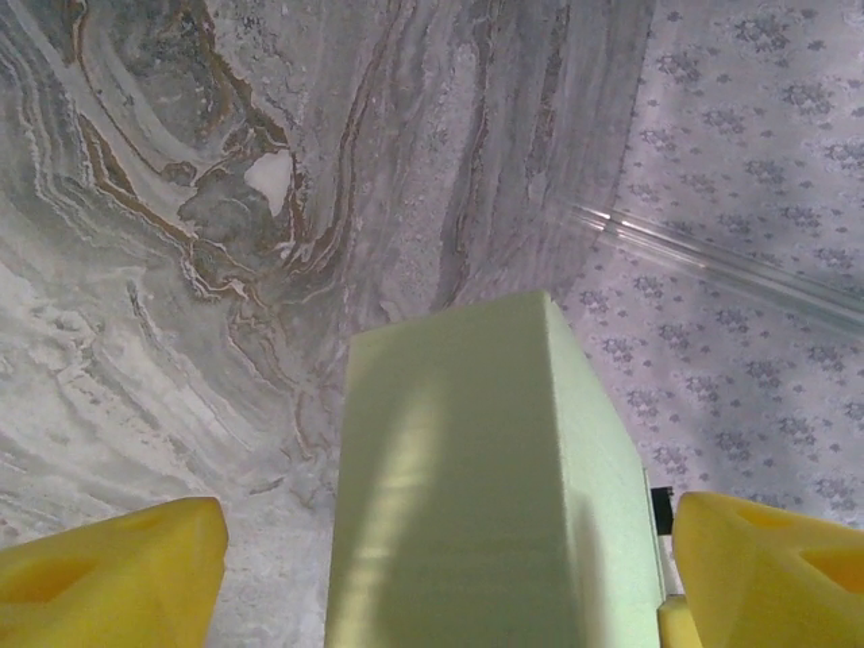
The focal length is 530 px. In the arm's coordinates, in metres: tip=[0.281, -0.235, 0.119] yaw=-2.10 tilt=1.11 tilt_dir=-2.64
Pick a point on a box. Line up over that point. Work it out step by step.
Box: pixel (473, 473)
Going straight down, the gripper lands at: (67, 299)
Offset right in the image: about 0.003 m
Offset up in the image: about 0.020 m (as if seen from straight overhead; perspective puts the point's pixel below the landing spot)
Image right, in the arm's axes = (cos(yaw), sin(yaw)) = (cos(-2.10), sin(-2.10)) = (-0.505, -0.863)
Image up, in the arm's axes = (-sin(yaw), cos(yaw)) = (0.863, -0.505)
Move = offset right * image right + offset up * image up = 0.003 * (-0.505, -0.863) + 0.020 * (0.863, -0.505) = (0.016, -0.013) m
New position = tip + move = (0.281, -0.235) + (0.016, -0.013) = (0.297, -0.248) m
Length of the move = sqrt(0.016^2 + (-0.013)^2) = 0.021 m
Lined up to begin with (within 0.02 m)? 0.021 >= 0.02, so no
